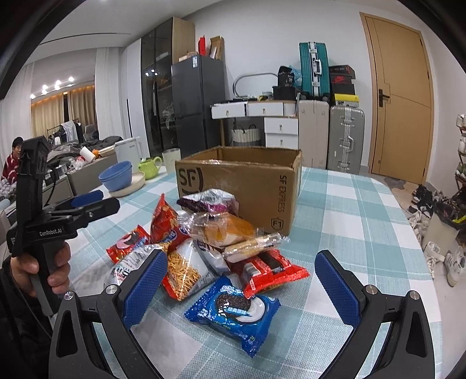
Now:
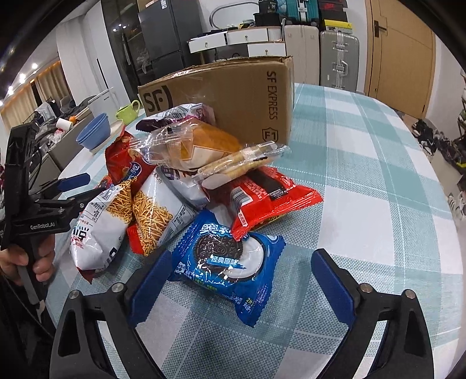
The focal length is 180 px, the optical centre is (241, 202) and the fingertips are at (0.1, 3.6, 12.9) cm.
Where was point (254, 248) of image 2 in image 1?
[259, 304]
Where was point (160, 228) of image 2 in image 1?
[192, 283]
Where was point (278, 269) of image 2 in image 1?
[273, 321]
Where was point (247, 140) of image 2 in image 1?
[259, 225]
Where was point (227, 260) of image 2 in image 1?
[239, 310]
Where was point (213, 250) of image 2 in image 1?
[229, 303]
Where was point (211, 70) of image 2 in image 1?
[239, 166]
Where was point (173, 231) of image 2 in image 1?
[198, 287]
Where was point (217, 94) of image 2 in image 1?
[240, 186]
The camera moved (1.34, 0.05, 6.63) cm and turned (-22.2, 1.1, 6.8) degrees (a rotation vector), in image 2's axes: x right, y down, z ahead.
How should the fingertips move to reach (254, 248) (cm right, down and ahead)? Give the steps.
Match in image 1: (259, 304)
Lens distortion: too large to triangulate
Depth ≈ 12.4 cm
Right of the camera = (x - centre x) · depth / focal length = (254 - 241) · 12.4 / 180 = 0.9 cm
Down from the camera = (y - centre y) · depth / focal length = (248 - 202) · 12.4 / 180 = 3.2 cm
From the fingertips = (right, down, depth) - fingertips = (0.9, 3.2, 12.4) - (0.1, 3.6, 12.9) = (0.8, -0.4, -0.5) cm
Would closing now pinch that exact spot? yes
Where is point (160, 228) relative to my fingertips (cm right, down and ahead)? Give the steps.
Match in image 1: (192, 283)
Lens distortion: noticeable, but triangulation still works here
Without the rotation = (192, 283) rotated by (22.2, -1.1, -6.8) degrees = (198, 214)
Disparity in x = 198 - 160 = 38 px
Pixels from centre = 198 - 241 = -43 px
Depth = (focal length · move right - pixels from centre · move ahead) / disparity = (180 · 1.34 - (-43) · 6.63) / 38 = (241.2 - (-285.09)) / 38 = 526.29 / 38 = 13.8 cm
Right of the camera ≈ -6.7 cm
Down from the camera ≈ 2.1 cm
From the fingertips = (right, down, depth) - fingertips = (-6.7, 2.1, 13.8) - (0.1, 3.6, 12.9) = (-6.8, -1.5, 0.9) cm
Would closing now pinch that exact spot? no
